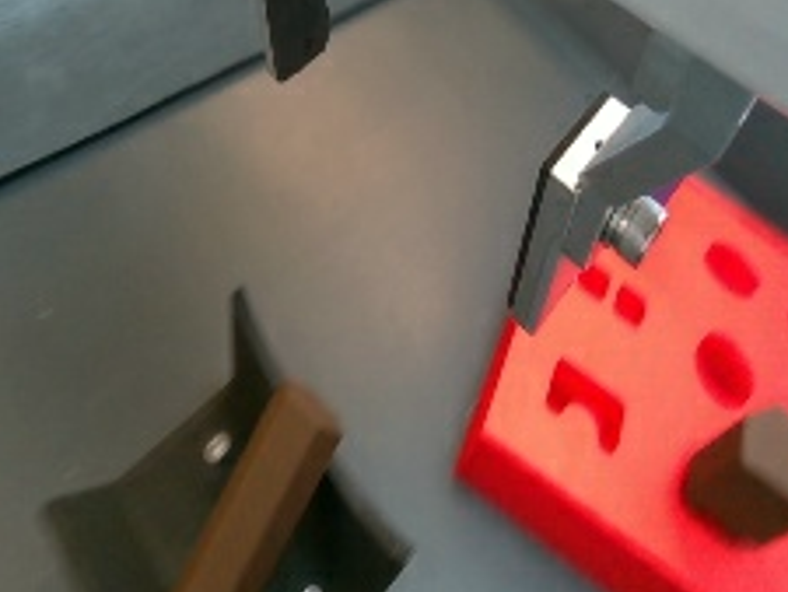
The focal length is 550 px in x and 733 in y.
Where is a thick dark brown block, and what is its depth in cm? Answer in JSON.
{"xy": [765, 474], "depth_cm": 24.4}
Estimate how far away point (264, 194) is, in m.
0.38
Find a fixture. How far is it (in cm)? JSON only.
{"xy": [138, 534], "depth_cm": 26.5}
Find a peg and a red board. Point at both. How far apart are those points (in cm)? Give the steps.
Peg: pixel (243, 544), depth ≈ 22.3 cm
Red board: pixel (639, 446), depth ≈ 29.5 cm
Offset in the image plane ≈ 19.7 cm
Depth offset = 29.5 − 22.3 = 7.2 cm
Distance = √(offset in the image plane² + depth offset²) = √(19.7² + 7.2²) = 21.0 cm
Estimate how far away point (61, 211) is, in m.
0.34
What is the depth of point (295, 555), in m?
0.28
